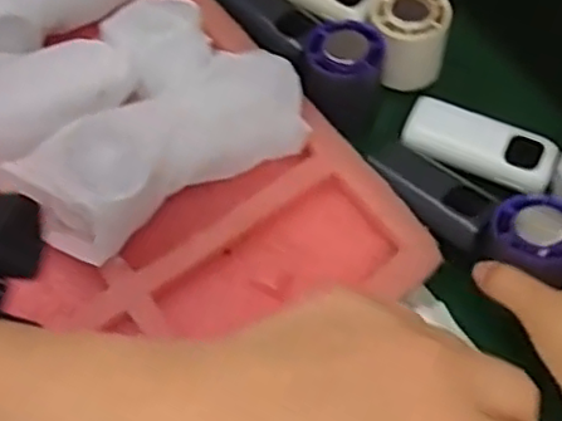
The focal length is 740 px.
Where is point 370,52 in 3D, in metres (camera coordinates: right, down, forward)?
(0.059, -0.104, 0.489)

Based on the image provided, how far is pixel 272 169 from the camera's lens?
0.474m

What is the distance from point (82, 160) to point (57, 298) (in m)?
0.084

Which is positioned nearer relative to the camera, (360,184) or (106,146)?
(106,146)

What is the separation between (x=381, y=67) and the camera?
0.506 m

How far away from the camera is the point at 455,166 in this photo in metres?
0.504

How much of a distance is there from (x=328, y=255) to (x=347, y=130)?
0.096 metres

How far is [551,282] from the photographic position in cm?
40.1

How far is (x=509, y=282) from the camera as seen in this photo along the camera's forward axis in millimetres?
399

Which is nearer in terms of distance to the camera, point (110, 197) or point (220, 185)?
point (110, 197)

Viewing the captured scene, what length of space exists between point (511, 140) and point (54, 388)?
1.165ft

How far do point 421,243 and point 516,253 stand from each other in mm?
68

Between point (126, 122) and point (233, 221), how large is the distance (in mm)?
93

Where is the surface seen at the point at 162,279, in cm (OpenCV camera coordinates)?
(-7.0, 4.1, 43.8)

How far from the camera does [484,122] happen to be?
0.504m

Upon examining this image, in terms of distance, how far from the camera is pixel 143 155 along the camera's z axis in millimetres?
416

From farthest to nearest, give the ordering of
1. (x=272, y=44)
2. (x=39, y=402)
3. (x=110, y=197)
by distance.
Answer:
(x=272, y=44), (x=110, y=197), (x=39, y=402)

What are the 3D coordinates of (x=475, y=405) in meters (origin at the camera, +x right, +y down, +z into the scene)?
(0.055, 0.055, 0.214)

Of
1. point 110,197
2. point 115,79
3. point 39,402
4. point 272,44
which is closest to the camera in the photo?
point 39,402

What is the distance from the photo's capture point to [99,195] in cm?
40.5

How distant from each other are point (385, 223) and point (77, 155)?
191mm

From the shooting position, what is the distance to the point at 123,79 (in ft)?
1.497

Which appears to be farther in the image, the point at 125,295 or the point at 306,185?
the point at 306,185
